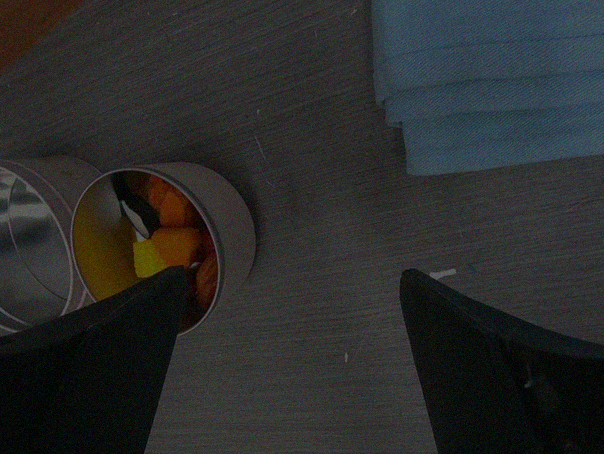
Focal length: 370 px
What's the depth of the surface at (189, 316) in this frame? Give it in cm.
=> 24.8 centimetres
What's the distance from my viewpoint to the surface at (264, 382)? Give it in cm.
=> 31.0 centimetres
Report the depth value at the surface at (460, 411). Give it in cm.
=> 9.4 centimetres
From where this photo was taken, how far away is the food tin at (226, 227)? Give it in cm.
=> 22.8 centimetres
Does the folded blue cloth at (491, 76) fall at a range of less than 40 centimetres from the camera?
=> yes
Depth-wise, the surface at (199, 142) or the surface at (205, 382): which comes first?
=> the surface at (199, 142)
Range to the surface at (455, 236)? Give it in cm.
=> 24.0 centimetres
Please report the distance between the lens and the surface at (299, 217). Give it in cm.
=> 26.8 centimetres
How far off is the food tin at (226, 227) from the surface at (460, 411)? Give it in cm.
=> 16.5 centimetres
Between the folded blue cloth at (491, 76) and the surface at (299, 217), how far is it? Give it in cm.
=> 14.5 centimetres
